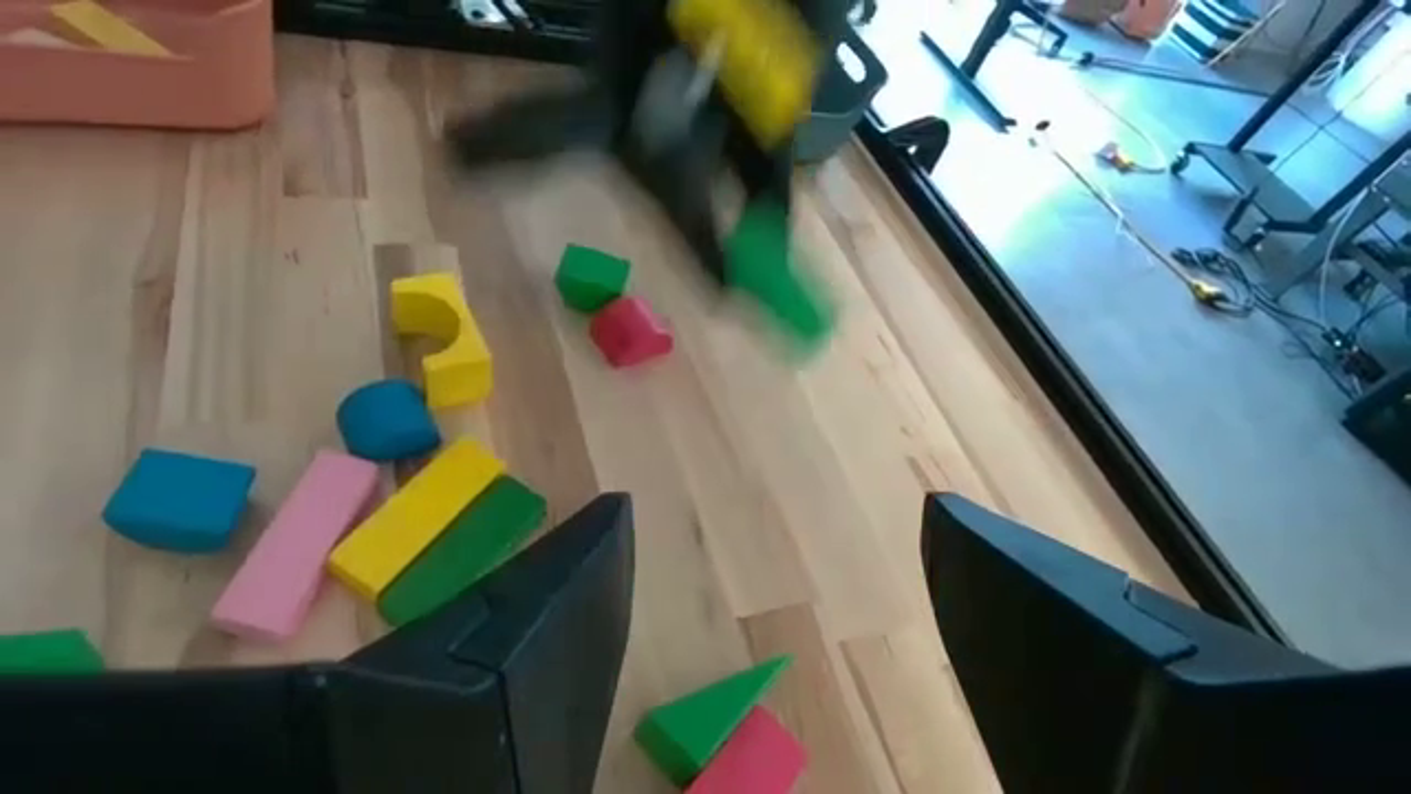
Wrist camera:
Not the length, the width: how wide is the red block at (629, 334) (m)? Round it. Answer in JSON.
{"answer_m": 0.03}
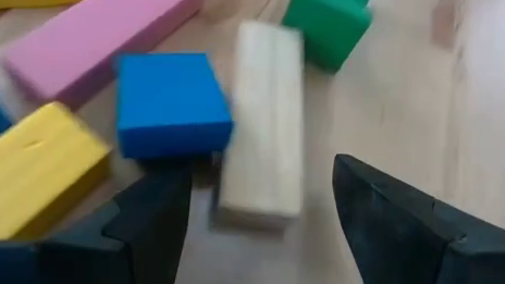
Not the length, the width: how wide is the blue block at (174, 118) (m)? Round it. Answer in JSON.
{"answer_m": 0.03}
